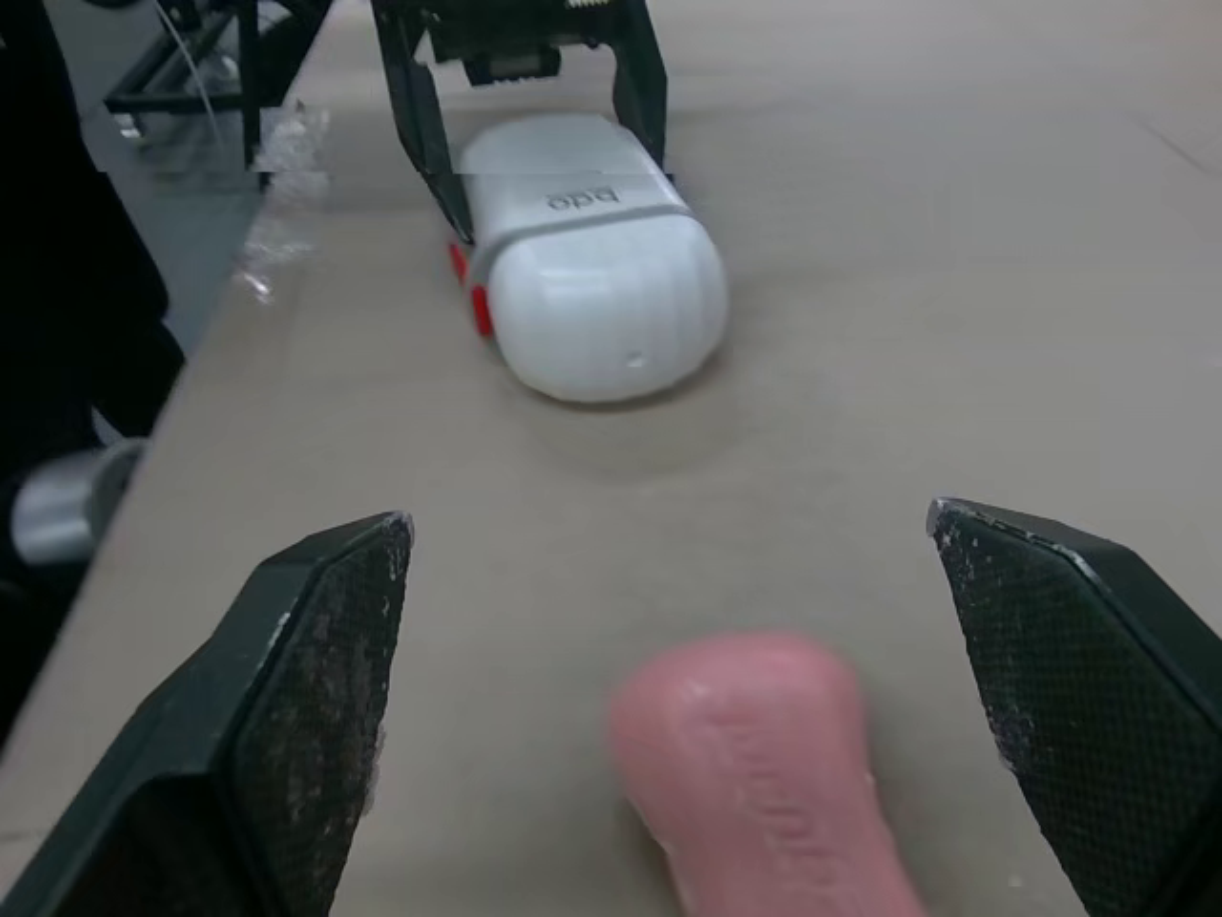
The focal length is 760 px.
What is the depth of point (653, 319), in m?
0.207
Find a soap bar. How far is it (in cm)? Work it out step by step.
Position in the image: (766, 782)
Edges: (648, 827), (869, 761)
Span in pixels = √((869 − 648)² + (827 − 761)²) = 231 px
Physical span ≈ 4.2 cm
Distance from the camera = focal length × physical span / span in pixels = 760 × 4.2 / 231 = 13.8 cm
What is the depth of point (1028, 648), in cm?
7.8
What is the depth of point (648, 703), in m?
0.138
